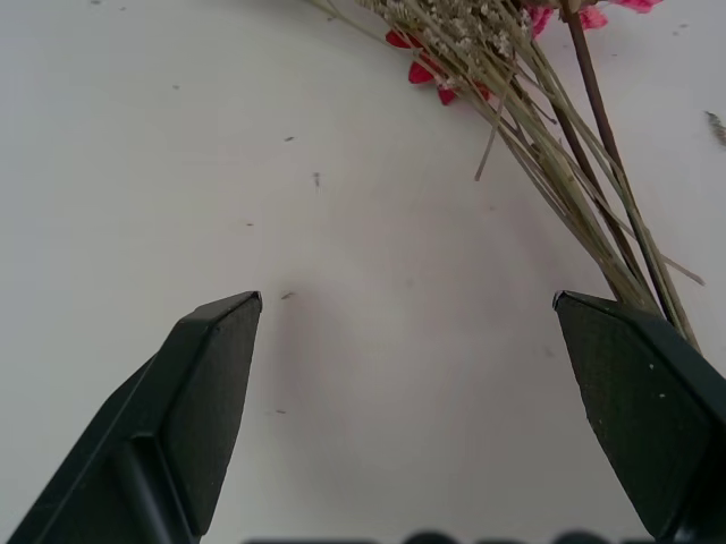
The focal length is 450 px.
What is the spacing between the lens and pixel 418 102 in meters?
0.143

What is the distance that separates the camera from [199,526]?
0.068 metres

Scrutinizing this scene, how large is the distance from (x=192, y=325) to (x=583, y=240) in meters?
0.088

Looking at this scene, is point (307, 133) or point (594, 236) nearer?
point (594, 236)

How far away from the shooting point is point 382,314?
0.124 metres

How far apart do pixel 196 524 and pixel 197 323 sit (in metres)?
0.031

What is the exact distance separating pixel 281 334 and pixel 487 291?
0.189 ft

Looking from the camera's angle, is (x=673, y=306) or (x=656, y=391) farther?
(x=673, y=306)

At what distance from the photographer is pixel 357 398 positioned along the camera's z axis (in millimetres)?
117

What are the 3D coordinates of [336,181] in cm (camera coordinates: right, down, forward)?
(-0.8, -2.8, 13.5)

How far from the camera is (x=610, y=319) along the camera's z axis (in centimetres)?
8.0

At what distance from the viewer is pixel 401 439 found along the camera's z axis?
113 mm

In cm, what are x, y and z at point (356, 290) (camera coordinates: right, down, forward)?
(-0.2, 0.4, 12.6)

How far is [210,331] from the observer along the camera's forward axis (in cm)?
7.6

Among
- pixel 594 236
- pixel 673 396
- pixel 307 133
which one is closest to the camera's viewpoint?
pixel 673 396

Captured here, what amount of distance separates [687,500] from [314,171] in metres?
0.115

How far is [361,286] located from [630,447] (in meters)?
0.074

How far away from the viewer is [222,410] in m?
0.078

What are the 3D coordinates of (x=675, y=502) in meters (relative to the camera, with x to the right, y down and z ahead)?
(0.045, 0.033, 0.064)

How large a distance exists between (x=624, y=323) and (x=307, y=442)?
0.249 ft

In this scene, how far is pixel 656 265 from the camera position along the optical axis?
0.105 m

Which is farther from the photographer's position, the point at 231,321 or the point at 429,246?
the point at 429,246

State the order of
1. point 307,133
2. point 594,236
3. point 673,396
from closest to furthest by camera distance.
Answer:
point 673,396 → point 594,236 → point 307,133
